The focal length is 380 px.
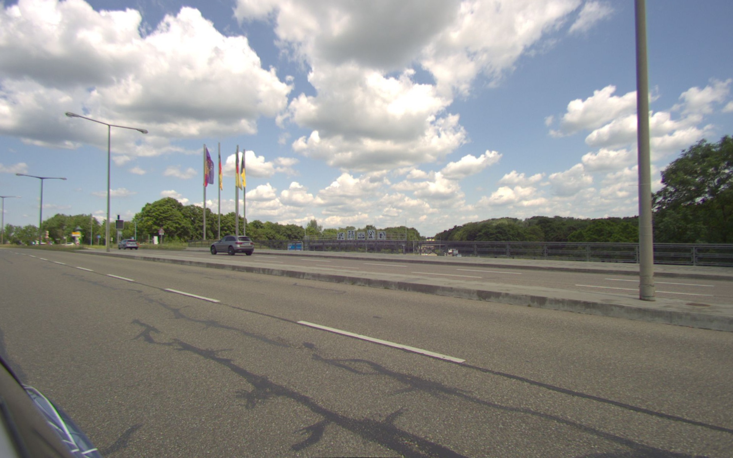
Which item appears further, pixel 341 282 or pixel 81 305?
pixel 341 282

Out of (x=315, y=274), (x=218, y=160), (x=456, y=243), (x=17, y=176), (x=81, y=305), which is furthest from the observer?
(x=218, y=160)

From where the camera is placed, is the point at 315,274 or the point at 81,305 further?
the point at 315,274

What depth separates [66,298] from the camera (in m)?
9.19

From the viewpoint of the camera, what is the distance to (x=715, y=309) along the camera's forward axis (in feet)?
18.4

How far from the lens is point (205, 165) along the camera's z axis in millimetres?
74956

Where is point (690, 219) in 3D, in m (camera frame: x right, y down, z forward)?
(16.67, -0.41, 19.24)

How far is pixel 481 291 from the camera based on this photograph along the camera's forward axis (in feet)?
25.5

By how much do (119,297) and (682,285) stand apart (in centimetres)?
1575

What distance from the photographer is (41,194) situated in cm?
5472

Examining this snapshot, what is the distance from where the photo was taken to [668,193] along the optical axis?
2081 cm

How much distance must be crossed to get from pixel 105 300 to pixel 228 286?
289cm

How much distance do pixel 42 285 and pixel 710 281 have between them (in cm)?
2250

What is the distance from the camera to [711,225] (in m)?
18.5

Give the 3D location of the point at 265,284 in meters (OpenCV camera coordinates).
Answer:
(-2.77, 1.58, 11.01)

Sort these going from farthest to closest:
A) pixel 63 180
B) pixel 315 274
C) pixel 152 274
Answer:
pixel 63 180 → pixel 152 274 → pixel 315 274

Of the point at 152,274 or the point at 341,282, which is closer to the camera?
the point at 341,282

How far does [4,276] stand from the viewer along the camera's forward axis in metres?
14.7

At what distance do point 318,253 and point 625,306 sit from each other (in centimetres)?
3079

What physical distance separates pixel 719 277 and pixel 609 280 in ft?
16.3

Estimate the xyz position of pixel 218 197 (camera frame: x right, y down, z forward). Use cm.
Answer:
(-2744, -569, 7373)

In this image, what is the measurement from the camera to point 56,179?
5603 cm

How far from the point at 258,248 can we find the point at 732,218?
29.4m
